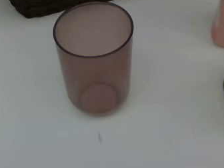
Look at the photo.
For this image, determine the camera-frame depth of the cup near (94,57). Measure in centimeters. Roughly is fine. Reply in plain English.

Along the camera's viewing axis, the cup near (94,57) is 32 centimeters out.

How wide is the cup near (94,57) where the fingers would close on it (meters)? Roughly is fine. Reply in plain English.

Edge to edge, the cup near (94,57) spans 0.06 meters.

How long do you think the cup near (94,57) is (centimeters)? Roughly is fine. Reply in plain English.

Based on the photo, the length of the cup near (94,57) is estimated at 10 centimeters.

